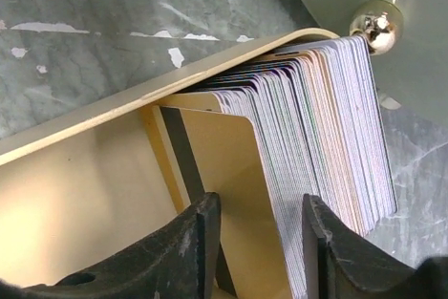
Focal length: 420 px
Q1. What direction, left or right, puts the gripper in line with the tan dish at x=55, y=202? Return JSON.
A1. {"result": "left"}

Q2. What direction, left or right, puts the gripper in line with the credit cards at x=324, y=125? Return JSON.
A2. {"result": "right"}

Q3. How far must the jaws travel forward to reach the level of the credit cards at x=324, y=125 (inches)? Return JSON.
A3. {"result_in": 1.1}

